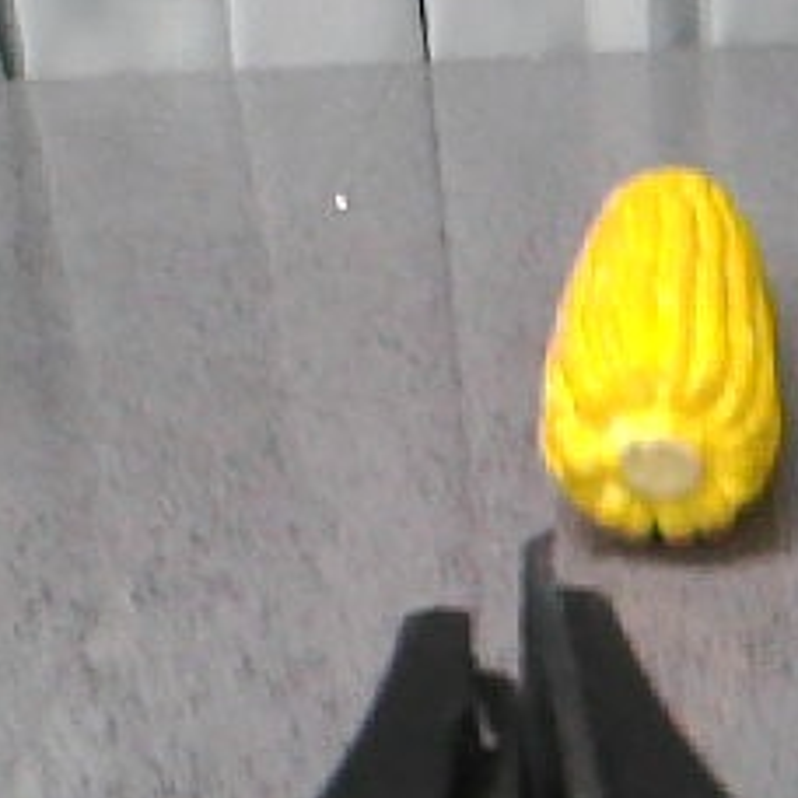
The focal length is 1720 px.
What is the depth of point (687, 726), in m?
0.309
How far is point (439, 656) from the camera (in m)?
0.104
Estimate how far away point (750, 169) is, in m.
0.607
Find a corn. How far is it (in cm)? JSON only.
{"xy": [656, 435], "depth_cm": 34.6}
